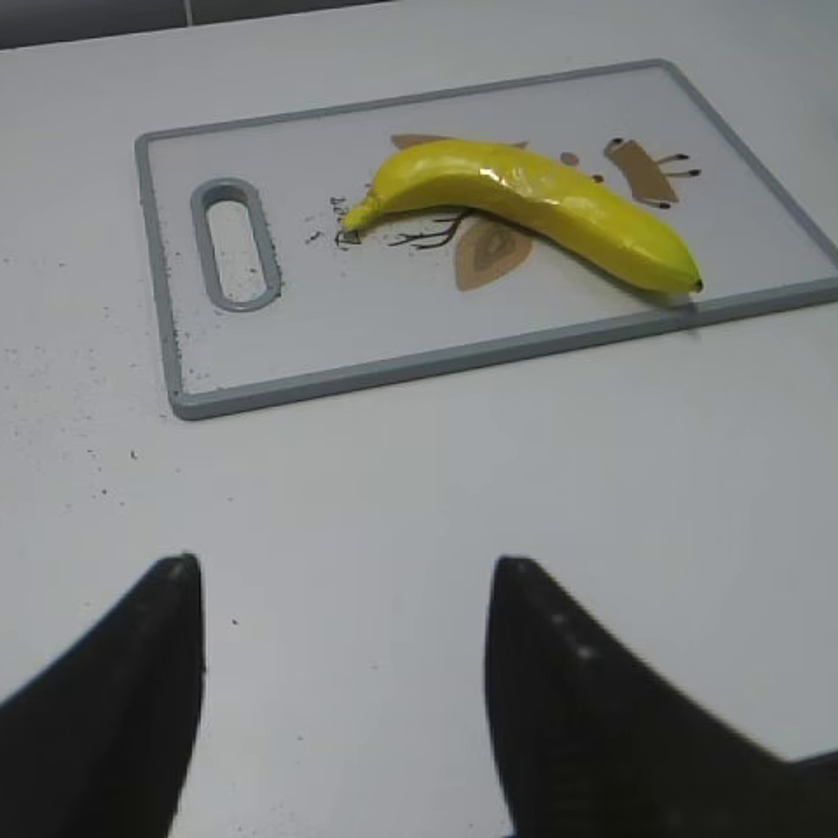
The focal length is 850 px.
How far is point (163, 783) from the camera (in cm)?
9.9
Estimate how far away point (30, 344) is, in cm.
43.1
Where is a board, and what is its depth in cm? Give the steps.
Position in the image: (439, 292)
Edges: (152, 280), (765, 167)
Span in the image = √((765 − 152)² + (280 − 167)²) = 623 px
Actual span ≈ 34.8 cm
Depth = focal length × actual span ÷ span in the image = 850 × 34.8 ÷ 623 = 47.5 cm
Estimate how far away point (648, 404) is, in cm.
39.7
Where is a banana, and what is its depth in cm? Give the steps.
Position in the image: (517, 184)
Edges: (374, 177), (679, 237)
Span in the image = √((679 − 374)² + (237 − 177)²) = 311 px
Actual span ≈ 15.7 cm
Depth = focal length × actual span ÷ span in the image = 850 × 15.7 ÷ 311 = 42.9 cm
